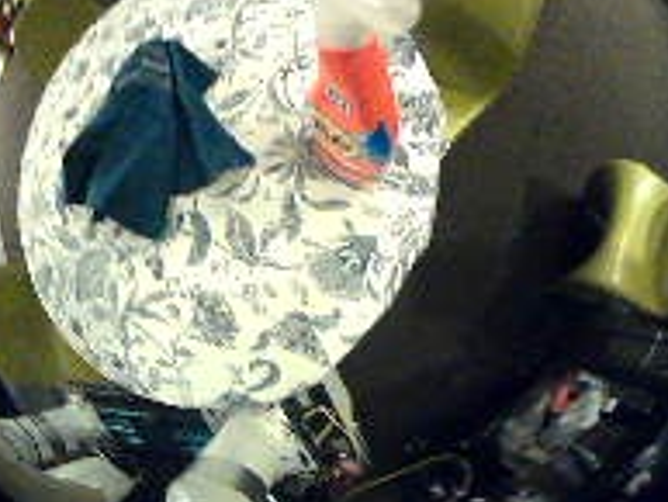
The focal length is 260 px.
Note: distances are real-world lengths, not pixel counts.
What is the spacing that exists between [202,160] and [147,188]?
8.9 cm

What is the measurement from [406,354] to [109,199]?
1.180 metres

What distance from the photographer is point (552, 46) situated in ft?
3.213

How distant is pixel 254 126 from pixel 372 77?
258 mm

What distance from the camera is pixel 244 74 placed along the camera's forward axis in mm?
325

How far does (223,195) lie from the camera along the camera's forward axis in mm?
335

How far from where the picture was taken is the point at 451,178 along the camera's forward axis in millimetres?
1087

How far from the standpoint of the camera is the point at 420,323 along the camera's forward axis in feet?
3.740

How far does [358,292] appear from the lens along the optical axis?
0.329m

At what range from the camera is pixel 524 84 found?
1.021 m

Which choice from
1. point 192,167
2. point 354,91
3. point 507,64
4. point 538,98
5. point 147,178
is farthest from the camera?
point 538,98

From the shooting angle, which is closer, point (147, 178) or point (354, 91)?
point (354, 91)

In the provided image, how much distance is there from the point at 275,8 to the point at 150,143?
325mm

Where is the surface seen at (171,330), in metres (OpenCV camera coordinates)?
(-0.222, 0.129, 0.345)

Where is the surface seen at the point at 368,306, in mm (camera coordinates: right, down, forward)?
(41, 68, 330)

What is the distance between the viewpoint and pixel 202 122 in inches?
10.98

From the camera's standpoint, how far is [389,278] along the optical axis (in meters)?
0.327

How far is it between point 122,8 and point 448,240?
55.12 inches

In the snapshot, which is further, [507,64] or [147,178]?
[507,64]

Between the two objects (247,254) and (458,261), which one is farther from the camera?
(458,261)

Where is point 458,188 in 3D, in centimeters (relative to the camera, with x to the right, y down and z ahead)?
(56.1, -24.6, 108.8)

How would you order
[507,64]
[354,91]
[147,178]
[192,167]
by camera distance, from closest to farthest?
1. [354,91]
2. [147,178]
3. [192,167]
4. [507,64]

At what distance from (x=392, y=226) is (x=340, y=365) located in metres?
1.008
